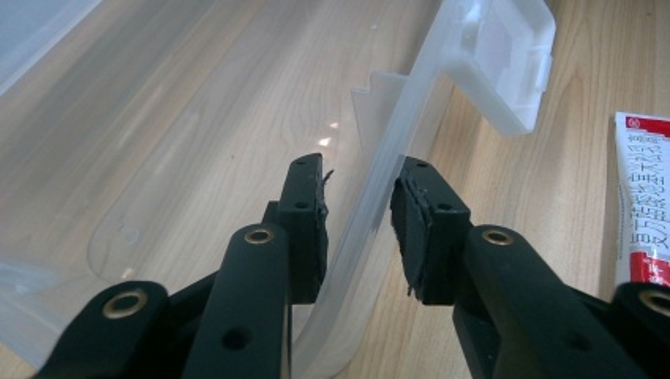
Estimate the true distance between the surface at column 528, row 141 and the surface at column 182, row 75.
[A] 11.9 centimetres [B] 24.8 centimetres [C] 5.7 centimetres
[B]
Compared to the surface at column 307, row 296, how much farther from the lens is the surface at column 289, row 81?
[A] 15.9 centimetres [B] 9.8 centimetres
[A]
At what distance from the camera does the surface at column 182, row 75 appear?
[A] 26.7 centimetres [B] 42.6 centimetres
[A]
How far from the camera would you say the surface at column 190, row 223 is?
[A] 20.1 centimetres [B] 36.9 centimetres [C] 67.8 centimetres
[A]
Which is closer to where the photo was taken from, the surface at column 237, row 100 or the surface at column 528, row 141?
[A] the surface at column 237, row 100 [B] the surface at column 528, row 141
[B]
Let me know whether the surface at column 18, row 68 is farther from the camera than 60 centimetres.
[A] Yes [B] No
[B]
